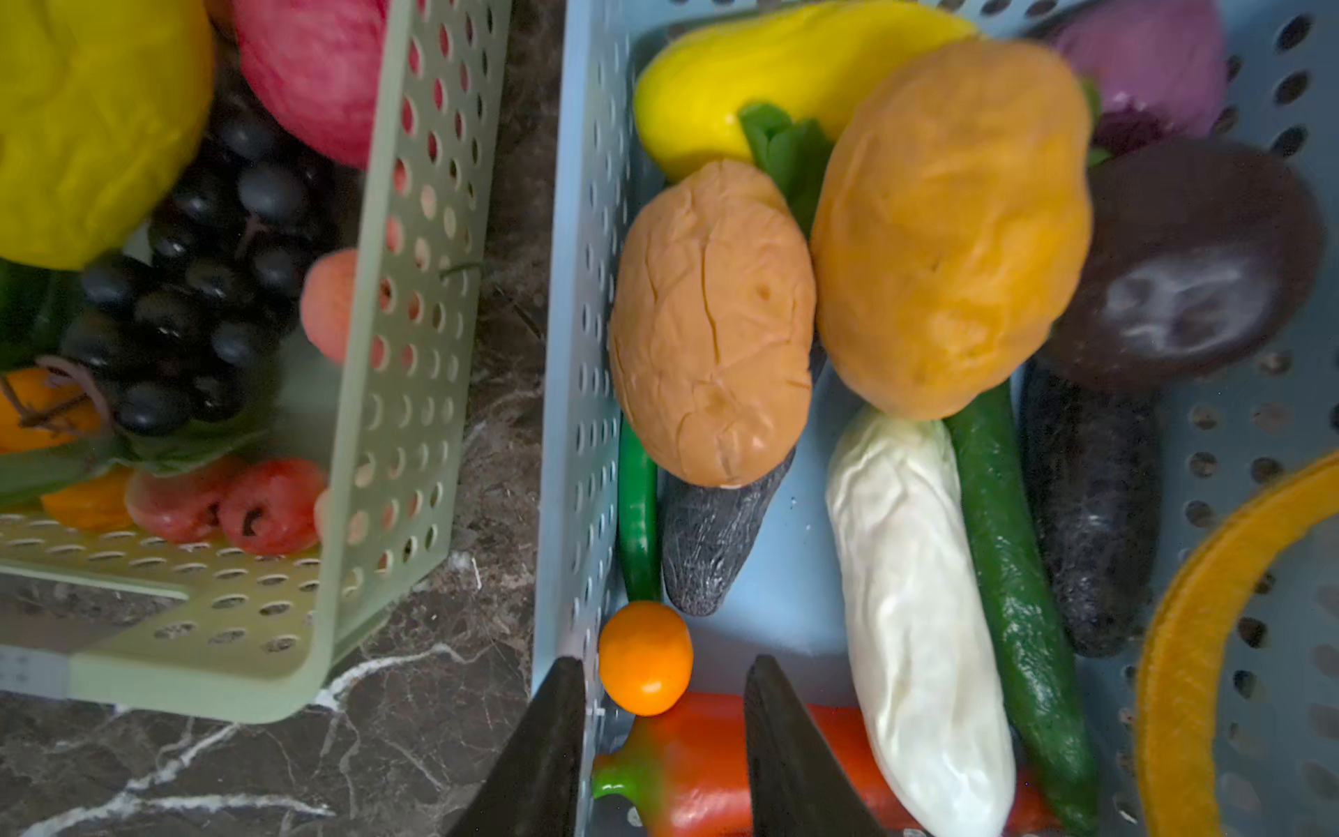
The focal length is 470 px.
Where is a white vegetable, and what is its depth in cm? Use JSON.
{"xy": [918, 640], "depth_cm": 13.8}
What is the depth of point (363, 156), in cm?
15.9
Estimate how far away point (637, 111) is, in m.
0.150
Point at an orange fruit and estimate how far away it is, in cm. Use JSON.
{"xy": [644, 637], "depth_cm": 15.4}
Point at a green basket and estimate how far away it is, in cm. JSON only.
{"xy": [234, 655], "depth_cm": 12.1}
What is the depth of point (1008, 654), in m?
0.161
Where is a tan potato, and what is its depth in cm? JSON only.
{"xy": [713, 300], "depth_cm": 11.8}
